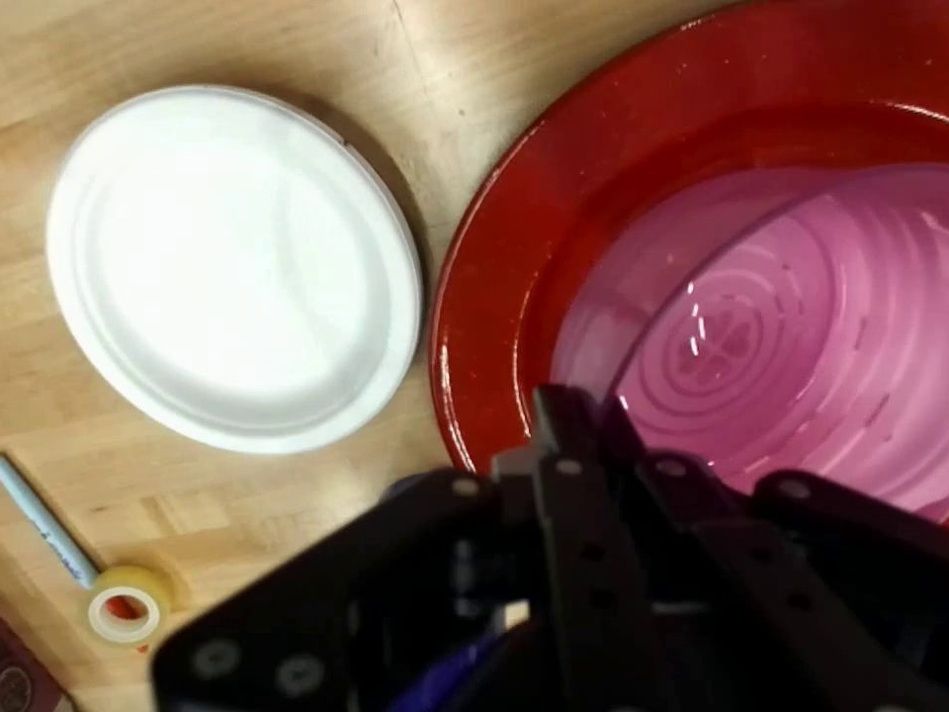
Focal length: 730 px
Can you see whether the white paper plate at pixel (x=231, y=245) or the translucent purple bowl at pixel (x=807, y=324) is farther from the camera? It's the white paper plate.
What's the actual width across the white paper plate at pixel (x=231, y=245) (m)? Something like 0.150 metres.
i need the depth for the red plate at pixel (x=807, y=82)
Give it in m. 0.227 metres, roughly.
